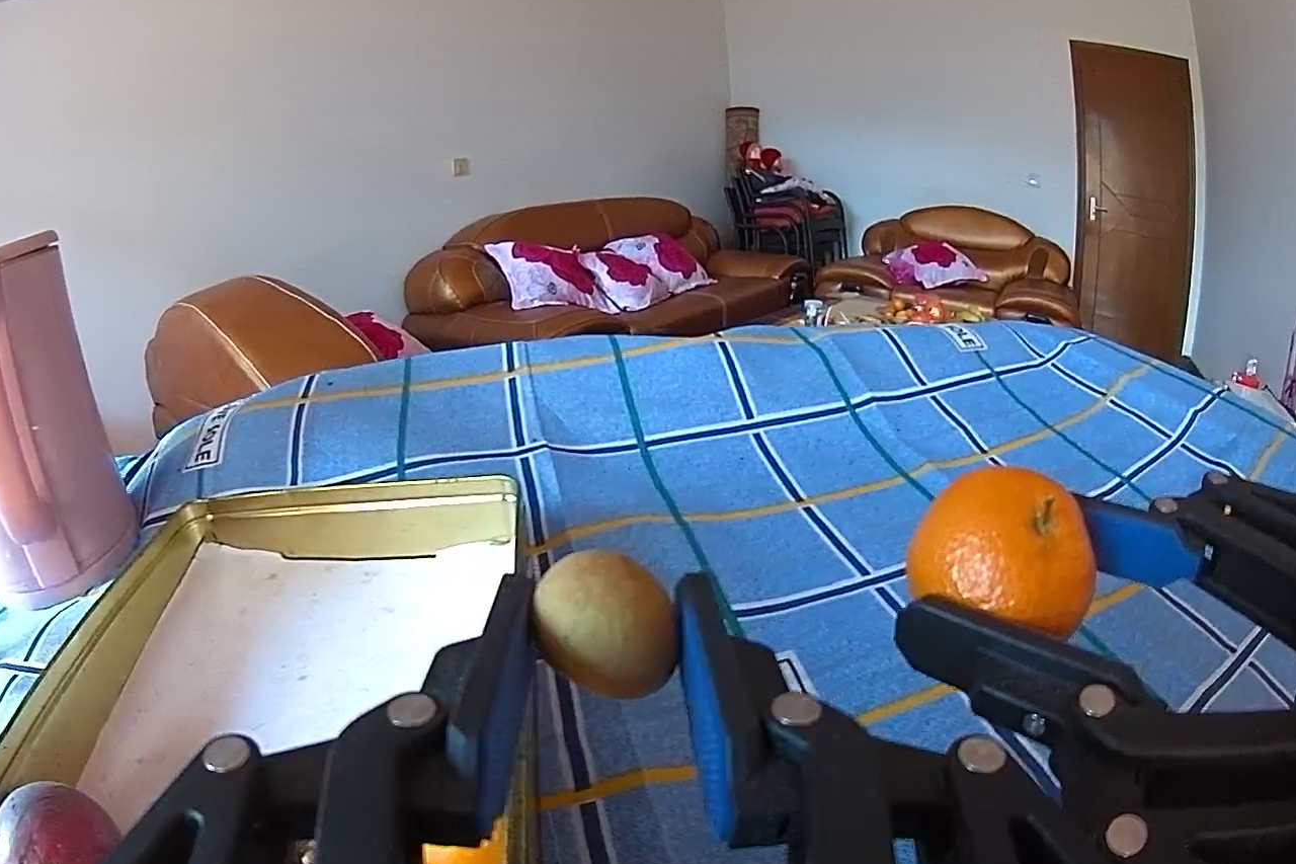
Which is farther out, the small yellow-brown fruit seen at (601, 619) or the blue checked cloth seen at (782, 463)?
The blue checked cloth
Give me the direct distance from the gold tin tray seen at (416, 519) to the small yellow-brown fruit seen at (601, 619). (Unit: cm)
Roughly 22.5 centimeters
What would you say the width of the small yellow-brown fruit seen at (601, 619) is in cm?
Roughly 2.5 centimeters
